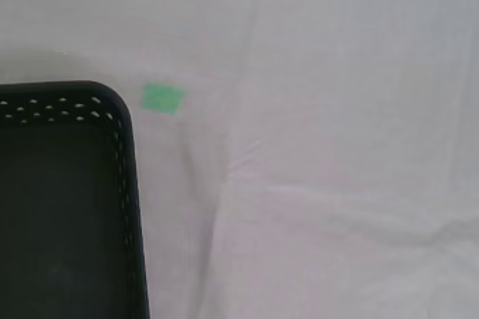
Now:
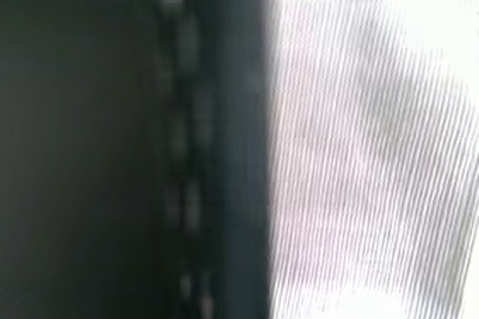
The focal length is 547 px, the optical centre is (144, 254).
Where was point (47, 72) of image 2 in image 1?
[92, 159]
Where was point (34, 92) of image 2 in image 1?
[88, 165]
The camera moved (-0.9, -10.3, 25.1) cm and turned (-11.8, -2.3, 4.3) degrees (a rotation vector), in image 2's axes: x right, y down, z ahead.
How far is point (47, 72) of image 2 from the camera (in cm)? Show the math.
Match in image 1: (92, 159)
Lens distortion: small
Corrected for the turn = (92, 159) rotated by (11.8, 2.3, -4.3) degrees = (100, 41)
Parallax in x = 100 - 47 = 53 px
Pixels from centre = 100 - 144 = -44 px
Depth = (focal length * move right - pixels from centre * move ahead) / parallax = (547 * (-0.9) - (-44) * 25.1) / 53 = (-492.3 - (-1104.4)) / 53 = 612.1 / 53 = 11.5 cm
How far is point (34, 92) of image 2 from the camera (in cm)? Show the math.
Match in image 1: (88, 165)
Lens distortion: small
Corrected for the turn = (88, 165) rotated by (11.8, 2.3, -4.3) degrees = (96, 48)
Parallax in x = 96 - 34 = 62 px
Pixels from centre = 96 - 144 = -48 px
Depth = (focal length * move right - pixels from centre * move ahead) / parallax = (547 * (-0.9) - (-48) * 25.1) / 62 = (-492.3 - (-1204.8)) / 62 = 712.5 / 62 = 11.5 cm
